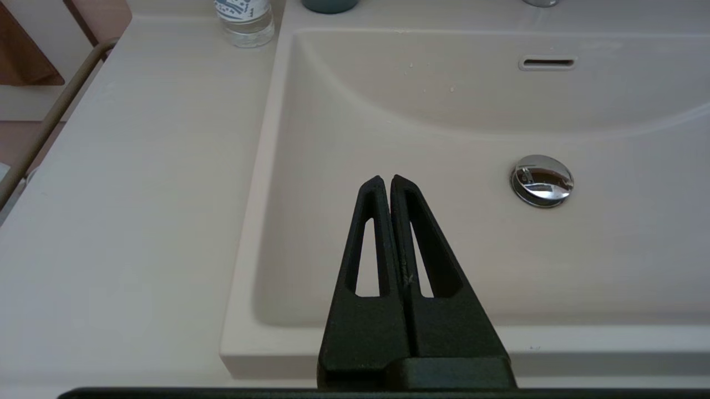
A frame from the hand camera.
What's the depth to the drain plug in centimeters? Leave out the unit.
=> 42.4
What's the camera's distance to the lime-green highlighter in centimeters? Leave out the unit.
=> Can't see any lime-green highlighter.
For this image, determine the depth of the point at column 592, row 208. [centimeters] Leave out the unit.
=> 41.2
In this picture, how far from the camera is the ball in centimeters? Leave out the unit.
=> No ball in view.
